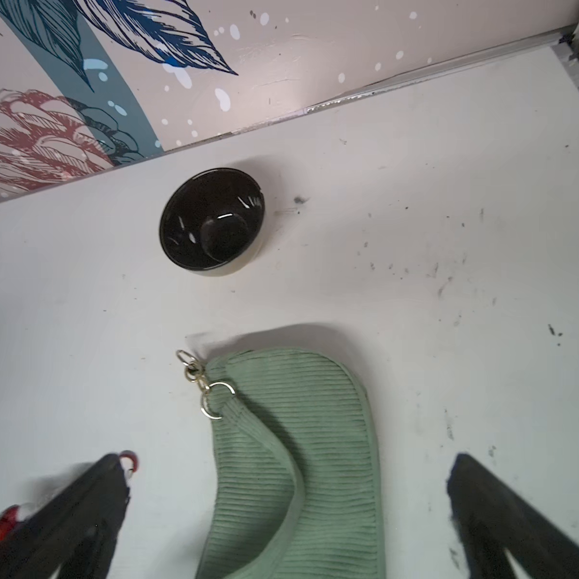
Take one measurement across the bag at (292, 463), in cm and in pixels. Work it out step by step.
Actual size ≈ 14.4 cm
Edge pixels: (215, 463), (379, 463)
Apparent size = 379 - 215 = 164 px
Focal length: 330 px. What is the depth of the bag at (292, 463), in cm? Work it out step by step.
Distance = focal length * actual size / apparent size = 330 * 14.4 / 164 = 29.0 cm
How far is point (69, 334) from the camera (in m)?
0.39
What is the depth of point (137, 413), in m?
0.33
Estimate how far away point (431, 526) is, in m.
0.25
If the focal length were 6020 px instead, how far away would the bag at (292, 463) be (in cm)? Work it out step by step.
Distance = focal length * actual size / apparent size = 6020 * 14.4 / 164 = 528.6 cm
